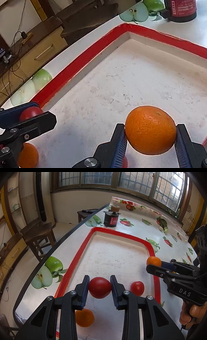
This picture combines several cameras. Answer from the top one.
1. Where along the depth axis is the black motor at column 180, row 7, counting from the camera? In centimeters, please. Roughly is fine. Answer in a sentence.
From where the picture was taken, the black motor at column 180, row 7 is about 25cm away.
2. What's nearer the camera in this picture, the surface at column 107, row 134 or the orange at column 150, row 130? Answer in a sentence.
Between the surface at column 107, row 134 and the orange at column 150, row 130, the one closer to the camera is the orange at column 150, row 130.
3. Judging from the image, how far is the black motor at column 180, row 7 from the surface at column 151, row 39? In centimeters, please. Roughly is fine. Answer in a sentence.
The estimated distance from the surface at column 151, row 39 to the black motor at column 180, row 7 is 8cm.
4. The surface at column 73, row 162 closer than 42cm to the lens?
Yes
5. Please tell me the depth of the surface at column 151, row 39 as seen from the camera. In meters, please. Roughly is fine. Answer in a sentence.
The surface at column 151, row 39 appears at a camera distance of 0.24m.
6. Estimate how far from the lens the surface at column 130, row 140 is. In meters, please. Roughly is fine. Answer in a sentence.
In this image, the depth of the surface at column 130, row 140 is roughly 0.11m.
